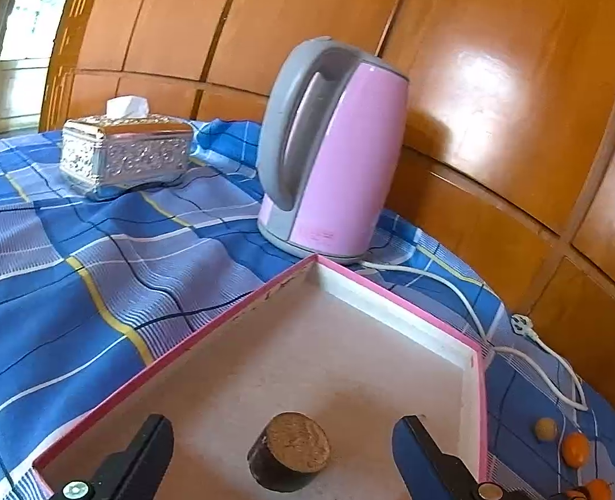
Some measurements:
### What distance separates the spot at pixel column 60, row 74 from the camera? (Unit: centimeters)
Around 172.0 centimeters

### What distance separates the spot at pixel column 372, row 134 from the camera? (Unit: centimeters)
Around 35.3 centimeters

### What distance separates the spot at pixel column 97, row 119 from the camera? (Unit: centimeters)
Around 38.5 centimeters

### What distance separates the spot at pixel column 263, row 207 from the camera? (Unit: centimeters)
Around 41.7 centimeters

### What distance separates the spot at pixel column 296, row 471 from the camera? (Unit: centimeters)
Around 13.0 centimeters

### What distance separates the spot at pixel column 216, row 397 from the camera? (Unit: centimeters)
Around 18.1 centimeters

